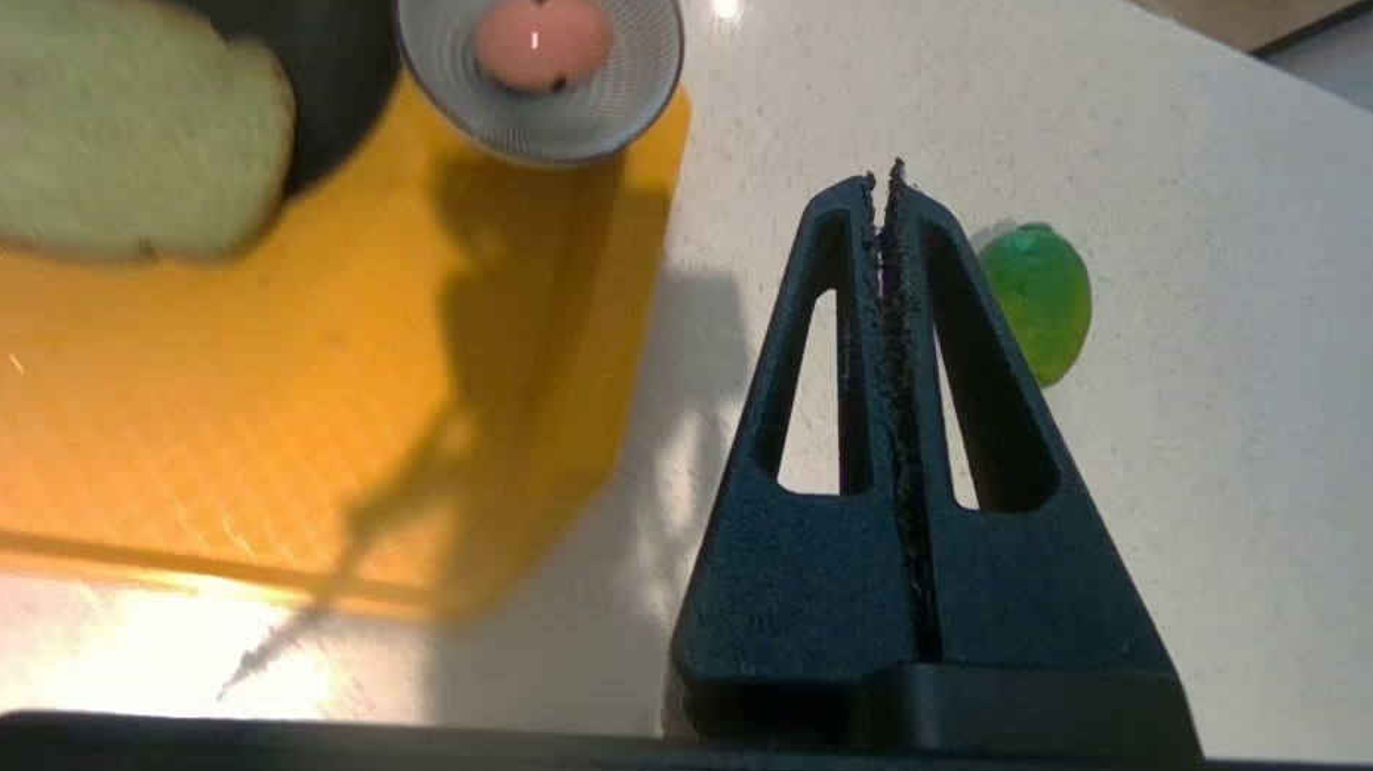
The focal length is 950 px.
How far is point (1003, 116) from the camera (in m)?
0.543
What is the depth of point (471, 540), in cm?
38.3
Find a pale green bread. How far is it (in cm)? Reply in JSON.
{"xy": [58, 123], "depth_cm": 32.5}
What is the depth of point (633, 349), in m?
0.396
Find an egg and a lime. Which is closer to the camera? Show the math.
Egg: pixel (545, 31), depth ≈ 39.2 cm
Lime: pixel (1033, 264), depth ≈ 46.4 cm
Comparison: 39.2 < 46.4
Closer to the camera: egg
